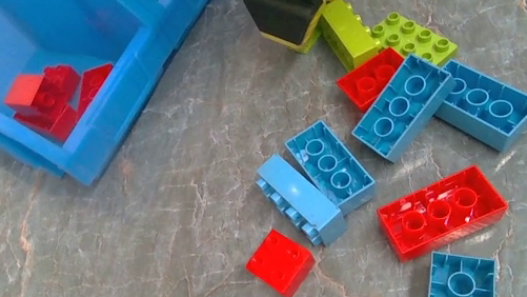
Question: Compared to the light blue two-by-two, which way vertically is the red two-by-four in the image, down or up?
[A] up
[B] down
Answer: A

Question: Which way across the photo must the small red square be dragged so that it reaches the light blue two-by-two? Choose right or left.
[A] right
[B] left
Answer: A

Question: If the robot picked up the red two-by-four, which horizontal direction would it need to carry it to reach the small red square?
[A] right
[B] left
Answer: B

Question: Is the small red square too wide to be grasped by fingers that can open only to 8 cm?
[A] Yes
[B] No
Answer: B

Question: Which direction on screen, down or up, brings the small red square to the red two-by-four?
[A] down
[B] up
Answer: B

